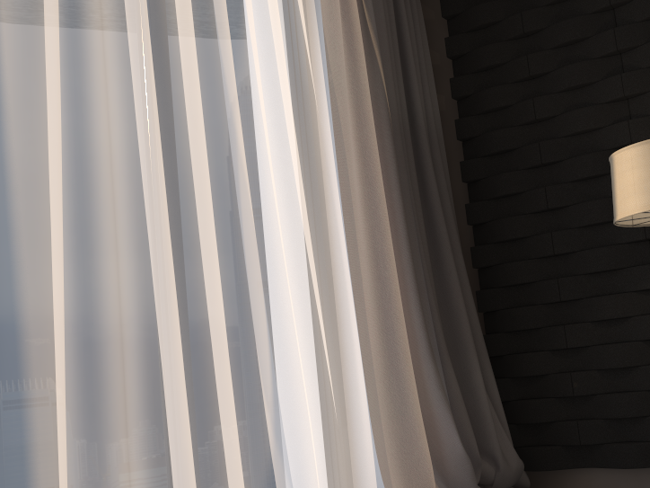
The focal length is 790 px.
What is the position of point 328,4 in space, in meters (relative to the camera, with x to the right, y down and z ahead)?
(0.01, -0.88, 2.91)

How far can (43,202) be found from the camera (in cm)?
164

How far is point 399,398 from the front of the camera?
281cm

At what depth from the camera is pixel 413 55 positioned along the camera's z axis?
3577 mm

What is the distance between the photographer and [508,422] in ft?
11.1

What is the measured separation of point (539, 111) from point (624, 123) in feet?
1.28

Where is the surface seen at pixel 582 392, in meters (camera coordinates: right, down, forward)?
(1.06, 0.62, 3.16)

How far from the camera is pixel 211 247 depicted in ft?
6.69

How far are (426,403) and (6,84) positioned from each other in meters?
1.82

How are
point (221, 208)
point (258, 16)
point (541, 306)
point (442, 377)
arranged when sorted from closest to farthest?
point (221, 208), point (258, 16), point (442, 377), point (541, 306)

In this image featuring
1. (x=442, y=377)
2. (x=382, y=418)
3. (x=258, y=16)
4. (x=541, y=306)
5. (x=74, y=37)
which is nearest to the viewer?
(x=74, y=37)

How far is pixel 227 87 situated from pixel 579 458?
210cm

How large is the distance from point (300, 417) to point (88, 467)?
0.76 m

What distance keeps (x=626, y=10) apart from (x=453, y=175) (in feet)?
3.50

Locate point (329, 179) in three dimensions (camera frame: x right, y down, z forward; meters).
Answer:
(0.02, -0.22, 2.75)

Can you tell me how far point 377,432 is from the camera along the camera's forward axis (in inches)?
108

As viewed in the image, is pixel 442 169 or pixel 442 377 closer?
pixel 442 377

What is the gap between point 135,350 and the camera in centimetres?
184

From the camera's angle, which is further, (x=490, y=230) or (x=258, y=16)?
(x=490, y=230)

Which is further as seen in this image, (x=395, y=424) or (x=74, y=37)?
(x=395, y=424)

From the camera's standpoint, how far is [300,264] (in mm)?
2504

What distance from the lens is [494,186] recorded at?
3.46 m

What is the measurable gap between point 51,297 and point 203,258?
47 centimetres
